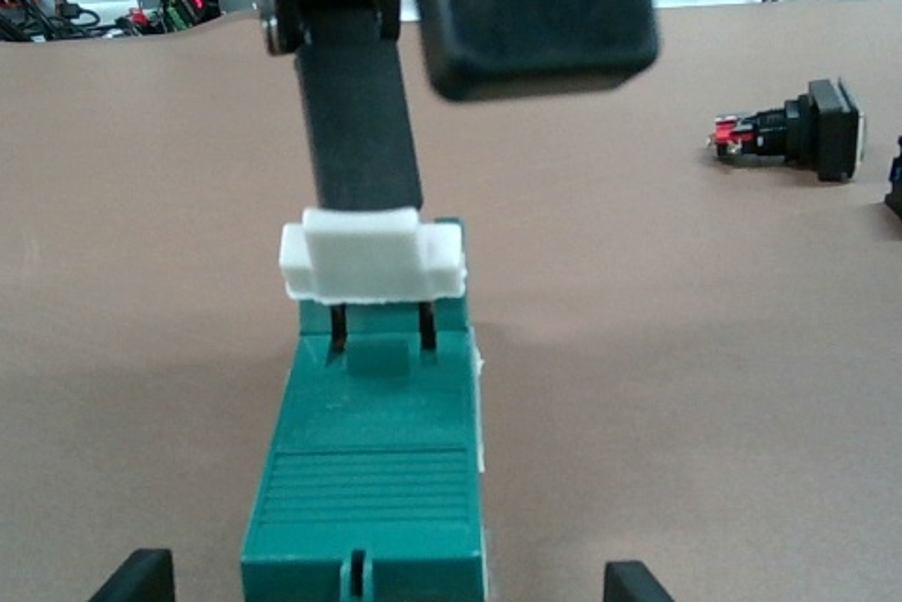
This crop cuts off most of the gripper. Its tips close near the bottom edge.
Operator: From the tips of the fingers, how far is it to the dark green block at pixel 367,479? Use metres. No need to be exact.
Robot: The gap is 0.04 metres.
